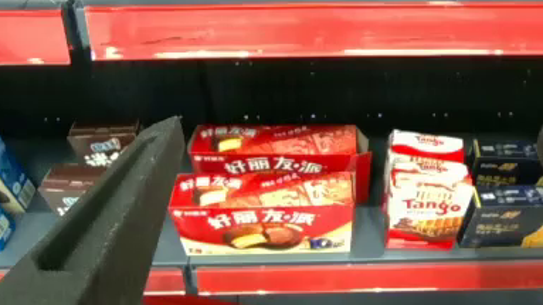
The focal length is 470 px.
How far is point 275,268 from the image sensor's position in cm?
64.2

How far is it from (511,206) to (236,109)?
1.418 ft

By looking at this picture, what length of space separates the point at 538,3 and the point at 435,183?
0.28 meters

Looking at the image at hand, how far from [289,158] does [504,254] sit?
0.33 m

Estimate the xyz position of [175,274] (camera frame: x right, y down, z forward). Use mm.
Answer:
(-134, 173, 683)

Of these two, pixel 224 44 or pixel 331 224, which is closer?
pixel 224 44

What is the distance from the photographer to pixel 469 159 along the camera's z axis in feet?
2.04

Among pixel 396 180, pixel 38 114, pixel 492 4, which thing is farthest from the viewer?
pixel 38 114

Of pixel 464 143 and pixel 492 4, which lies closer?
pixel 492 4

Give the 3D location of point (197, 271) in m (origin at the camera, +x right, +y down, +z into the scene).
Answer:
(-0.099, 0.164, 0.659)

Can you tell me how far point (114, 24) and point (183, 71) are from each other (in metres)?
0.41

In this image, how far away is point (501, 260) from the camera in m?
0.61

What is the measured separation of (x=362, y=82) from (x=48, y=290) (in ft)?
2.14

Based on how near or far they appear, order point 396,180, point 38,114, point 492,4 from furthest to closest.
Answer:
1. point 38,114
2. point 396,180
3. point 492,4

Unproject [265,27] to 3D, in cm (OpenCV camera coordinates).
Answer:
(-0.3, -8.7, 32.3)

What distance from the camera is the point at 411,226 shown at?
0.59 metres

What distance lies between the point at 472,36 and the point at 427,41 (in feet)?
0.11

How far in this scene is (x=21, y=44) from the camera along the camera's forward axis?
13.69 inches

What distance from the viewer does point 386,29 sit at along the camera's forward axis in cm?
31.7

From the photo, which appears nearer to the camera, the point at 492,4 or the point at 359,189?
the point at 492,4

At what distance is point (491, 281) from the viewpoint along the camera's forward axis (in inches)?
25.61

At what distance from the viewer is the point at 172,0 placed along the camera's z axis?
0.32 meters

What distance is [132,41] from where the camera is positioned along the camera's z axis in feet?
1.10
